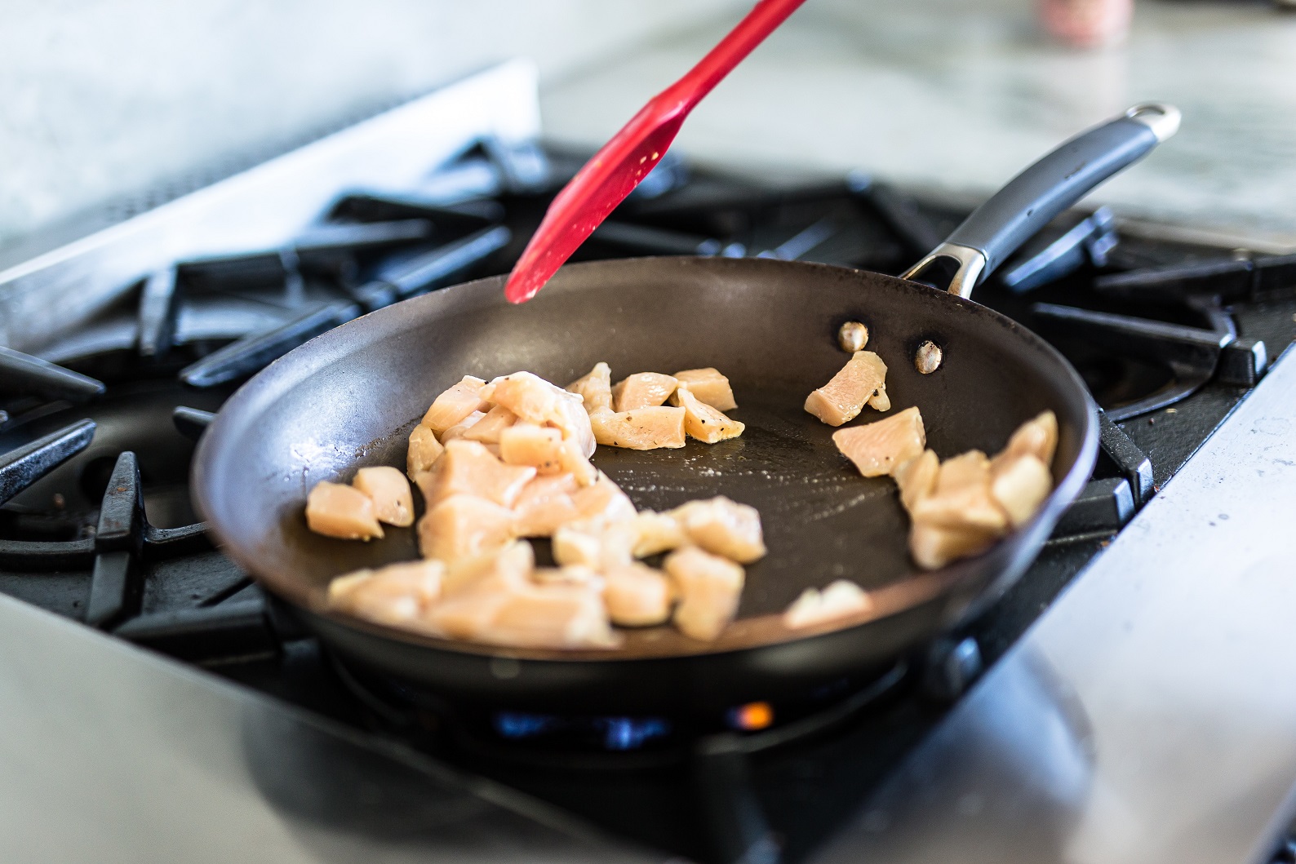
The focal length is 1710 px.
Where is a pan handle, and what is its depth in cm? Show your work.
Location: (1044, 196)
Opposite edges: (912, 279), (1170, 105)
Size in pixels = sqrt((1170 - 912)**2 + (279 - 105)**2) = 311 px
Real size ~ 12.5 cm
Distance from the camera = focal length * real size / size in pixels = 1710 * 12.5 / 311 = 68.7 cm
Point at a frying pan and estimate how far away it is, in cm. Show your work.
Location: (761, 471)
Opposite edges: (209, 525), (1072, 377)
Size in pixels = sqrt((1072 - 209)**2 + (525 - 377)**2) = 876 px
Real size ~ 32.1 cm
Distance from the camera = focal length * real size / size in pixels = 1710 * 32.1 / 876 = 62.7 cm
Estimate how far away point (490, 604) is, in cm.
50.3
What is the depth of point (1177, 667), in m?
0.53
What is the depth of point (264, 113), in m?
0.92
